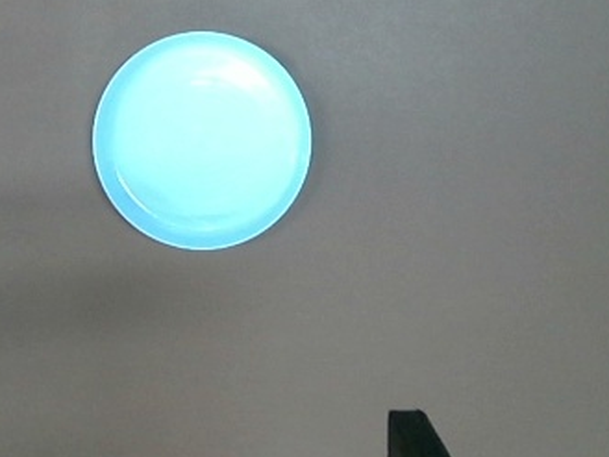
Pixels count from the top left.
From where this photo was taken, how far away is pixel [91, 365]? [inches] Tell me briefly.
From where the picture was taken, pixel [91, 365] is about 25 in away.
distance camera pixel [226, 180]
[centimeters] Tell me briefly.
Pixel [226, 180] is at a depth of 62 cm.
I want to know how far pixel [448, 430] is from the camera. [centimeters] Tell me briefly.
Relative to the camera, pixel [448, 430] sits at a depth of 69 cm.
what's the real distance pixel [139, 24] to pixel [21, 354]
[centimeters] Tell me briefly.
As the crow flies, pixel [139, 24] to pixel [21, 354] is 31 cm.
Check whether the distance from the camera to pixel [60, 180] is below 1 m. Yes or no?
Yes
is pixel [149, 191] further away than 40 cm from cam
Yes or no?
Yes
